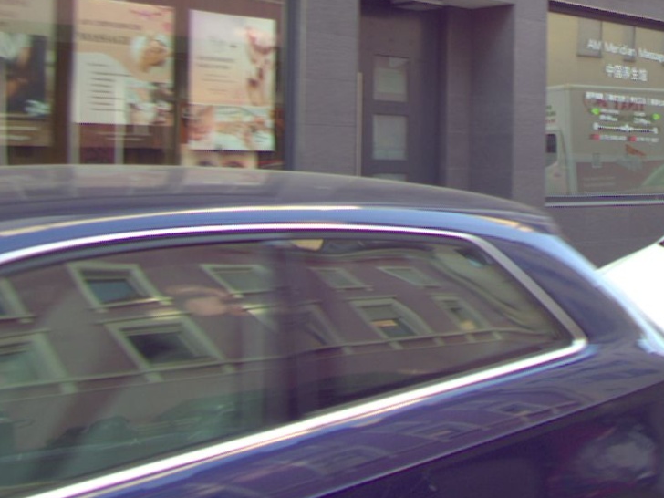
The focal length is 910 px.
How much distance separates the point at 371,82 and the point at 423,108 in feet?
1.83

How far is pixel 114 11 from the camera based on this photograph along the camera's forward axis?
5358mm

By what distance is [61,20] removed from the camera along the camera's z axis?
17.6 ft

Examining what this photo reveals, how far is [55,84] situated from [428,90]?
3.12 m

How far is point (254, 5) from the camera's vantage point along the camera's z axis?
238 inches

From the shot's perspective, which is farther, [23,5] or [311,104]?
[311,104]

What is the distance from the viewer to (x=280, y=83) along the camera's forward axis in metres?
6.15

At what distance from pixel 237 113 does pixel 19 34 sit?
1367 mm

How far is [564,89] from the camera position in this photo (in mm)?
18991

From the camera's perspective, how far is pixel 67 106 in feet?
17.8

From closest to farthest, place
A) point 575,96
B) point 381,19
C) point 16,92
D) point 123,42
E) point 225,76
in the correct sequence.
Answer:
point 16,92 < point 123,42 < point 225,76 < point 381,19 < point 575,96

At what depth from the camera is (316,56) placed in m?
5.99

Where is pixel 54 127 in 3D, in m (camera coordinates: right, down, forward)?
(-1.59, -0.69, 5.40)

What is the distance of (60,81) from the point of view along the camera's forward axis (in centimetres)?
540

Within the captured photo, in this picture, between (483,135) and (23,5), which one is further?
(483,135)

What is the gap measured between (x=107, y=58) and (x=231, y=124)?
89 centimetres

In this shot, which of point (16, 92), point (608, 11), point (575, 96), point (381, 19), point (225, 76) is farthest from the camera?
point (575, 96)

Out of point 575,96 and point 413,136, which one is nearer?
point 413,136

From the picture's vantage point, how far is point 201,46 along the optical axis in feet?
18.8

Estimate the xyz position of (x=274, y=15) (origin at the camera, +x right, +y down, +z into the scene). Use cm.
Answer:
(-38, -149, 597)

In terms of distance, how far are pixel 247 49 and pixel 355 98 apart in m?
0.80

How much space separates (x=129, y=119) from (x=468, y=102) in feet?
10.1

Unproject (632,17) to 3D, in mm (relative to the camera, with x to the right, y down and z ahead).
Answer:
(2770, -2041, 7962)
